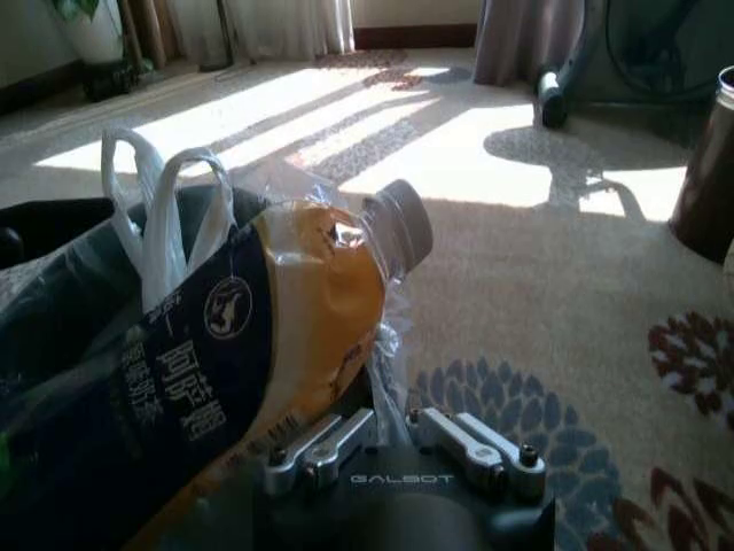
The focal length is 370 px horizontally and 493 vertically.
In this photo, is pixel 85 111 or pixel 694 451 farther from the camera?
pixel 85 111

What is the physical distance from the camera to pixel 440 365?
26.54 inches

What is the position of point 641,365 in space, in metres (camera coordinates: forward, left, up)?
(0.635, -0.460, -0.103)

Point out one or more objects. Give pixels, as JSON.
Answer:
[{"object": "bottle", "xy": [270, 344]}]

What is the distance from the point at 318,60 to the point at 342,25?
21.0 cm

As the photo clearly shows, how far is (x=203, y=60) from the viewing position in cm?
247.2

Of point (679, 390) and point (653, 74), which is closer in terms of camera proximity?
point (679, 390)

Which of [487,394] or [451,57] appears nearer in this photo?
[487,394]

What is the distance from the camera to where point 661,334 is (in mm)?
672

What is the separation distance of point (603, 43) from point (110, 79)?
2399 mm

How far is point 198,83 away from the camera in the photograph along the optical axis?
212.6 cm

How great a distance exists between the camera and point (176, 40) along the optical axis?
8.526 ft

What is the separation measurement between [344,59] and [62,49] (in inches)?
68.23

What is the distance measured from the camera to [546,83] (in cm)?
140.9

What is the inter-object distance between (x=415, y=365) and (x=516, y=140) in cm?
86.0

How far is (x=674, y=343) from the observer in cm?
65.7

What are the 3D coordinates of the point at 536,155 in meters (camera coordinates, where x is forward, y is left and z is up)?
(1.183, -0.520, 0.308)

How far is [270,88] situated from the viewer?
191.3 centimetres
